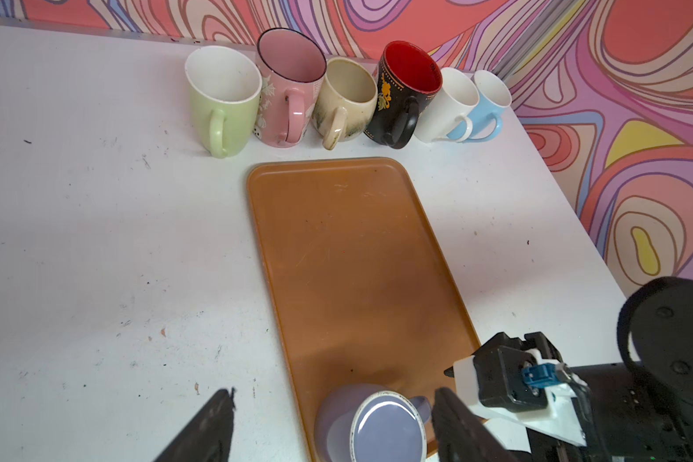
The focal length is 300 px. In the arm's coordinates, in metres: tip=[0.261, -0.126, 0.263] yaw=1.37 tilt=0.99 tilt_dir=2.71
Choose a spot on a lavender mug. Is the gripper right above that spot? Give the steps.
Lavender mug: pixel (370, 424)
Where the gripper would land: (247, 409)
Error right in the image ≈ 0.096 m
Error up in the image ≈ -0.011 m
Image right, in the arm's axes = (cos(yaw), sin(yaw)) = (cos(1.37), sin(1.37)) = (0.199, 0.980)
Image up, in the arm's axes = (-sin(yaw), cos(yaw)) = (-0.980, 0.199)
Move = error right * image right + error up * image up = 0.096 * (0.199, 0.980) + (-0.011) * (-0.980, 0.199) = (0.030, 0.092) m
Goal = tip + move = (0.261, -0.126) + (0.030, 0.092) = (0.291, -0.034) m
Distance to move = sqrt(0.030^2 + 0.092^2) = 0.097 m
Lined up (within 0.02 m)? 0.097 >= 0.02, so no
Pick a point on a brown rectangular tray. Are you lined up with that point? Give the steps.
Brown rectangular tray: pixel (370, 308)
Where the gripper would land: (247, 409)
Error right in the image ≈ 0.143 m
Error up in the image ≈ 0.109 m
Image right, in the arm's axes = (cos(yaw), sin(yaw)) = (cos(1.37), sin(1.37)) = (0.199, 0.980)
Image up, in the arm's axes = (-sin(yaw), cos(yaw)) = (-0.980, 0.199)
Move = error right * image right + error up * image up = 0.143 * (0.199, 0.980) + 0.109 * (-0.980, 0.199) = (-0.078, 0.162) m
Goal = tip + move = (0.261, -0.126) + (-0.078, 0.162) = (0.183, 0.036) m
Distance to move = sqrt((-0.078)^2 + 0.162^2) = 0.180 m
Lined up (within 0.02 m)? 0.180 >= 0.02, so no
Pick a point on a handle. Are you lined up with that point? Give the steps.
Handle: pixel (411, 105)
Where the gripper would land: (247, 409)
Error right in the image ≈ 0.173 m
Error up in the image ≈ 0.364 m
Image right, in the arm's axes = (cos(yaw), sin(yaw)) = (cos(1.37), sin(1.37)) = (0.199, 0.980)
Image up, in the arm's axes = (-sin(yaw), cos(yaw)) = (-0.980, 0.199)
Move = error right * image right + error up * image up = 0.173 * (0.199, 0.980) + 0.364 * (-0.980, 0.199) = (-0.322, 0.242) m
Goal = tip + move = (0.261, -0.126) + (-0.322, 0.242) = (-0.061, 0.116) m
Distance to move = sqrt((-0.322)^2 + 0.242^2) = 0.403 m
Lined up (within 0.02 m)? 0.403 >= 0.02, so no
